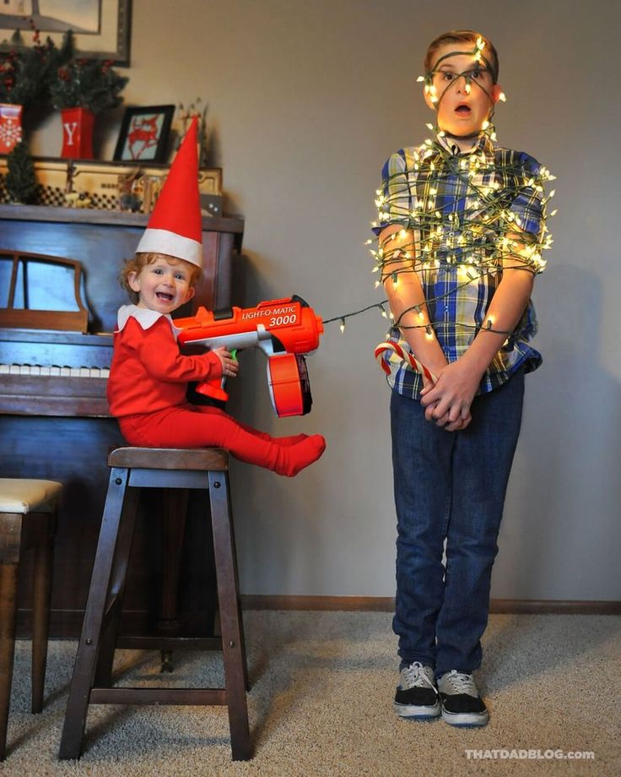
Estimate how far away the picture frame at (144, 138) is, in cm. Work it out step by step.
Endpoints: (113, 160), (174, 106)
Real size ≈ 24.3 cm
Apparent size = √((174 − 113)² + (160 − 106)²) = 81 px
Focal length ≈ 840 px
Depth = focal length × real size ÷ apparent size = 840 × 24.3 ÷ 81 = 252.0 cm
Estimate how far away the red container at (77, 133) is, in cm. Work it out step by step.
Endpoints: (77, 107), (77, 160)
Real size ≈ 15.4 cm
Apparent size = 160 − 107 = 53 px
Depth = focal length × real size ÷ apparent size = 840 × 15.4 ÷ 53 = 244.1 cm
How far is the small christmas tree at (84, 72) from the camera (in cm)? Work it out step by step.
Endpoints: (72, 37), (51, 102)
Real size ≈ 20.2 cm
Apparent size = √((72 − 51)² + (102 − 37)²) = 68 px
Depth = focal length × real size ÷ apparent size = 840 × 20.2 ÷ 68 = 249.5 cm
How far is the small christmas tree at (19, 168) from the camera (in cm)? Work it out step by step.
Endpoints: (21, 140), (35, 204)
Real size ≈ 17.7 cm
Apparent size = √((35 − 21)² + (204 − 140)²) = 66 px
Depth = focal length × real size ÷ apparent size = 840 × 17.7 ÷ 66 = 225.3 cm
